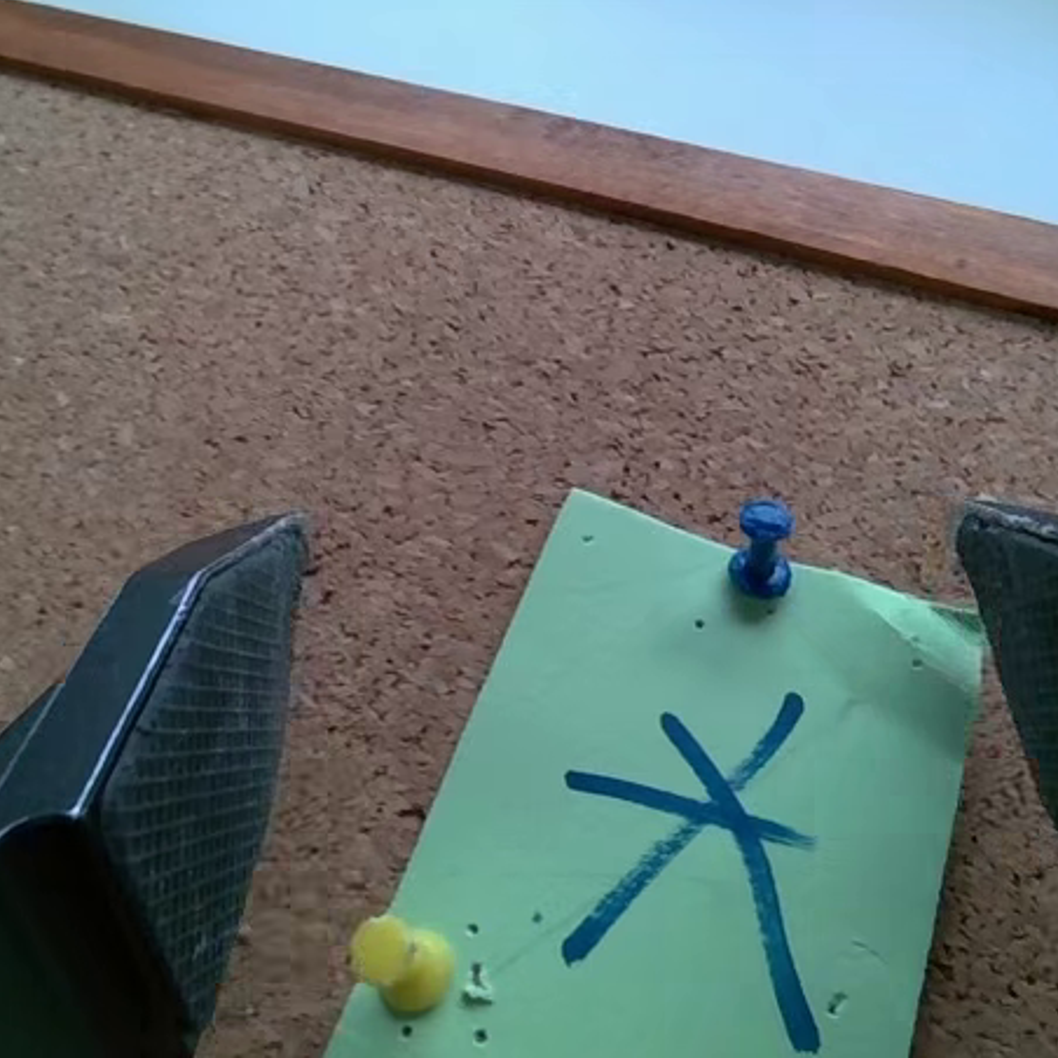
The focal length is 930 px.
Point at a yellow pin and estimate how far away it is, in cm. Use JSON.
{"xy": [396, 963], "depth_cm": 8.3}
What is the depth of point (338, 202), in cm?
15.6
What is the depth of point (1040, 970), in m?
0.09
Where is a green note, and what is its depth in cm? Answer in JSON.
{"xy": [701, 834], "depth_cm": 9.9}
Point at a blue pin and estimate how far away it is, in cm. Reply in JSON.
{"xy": [766, 551], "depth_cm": 10.8}
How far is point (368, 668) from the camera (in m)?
0.11
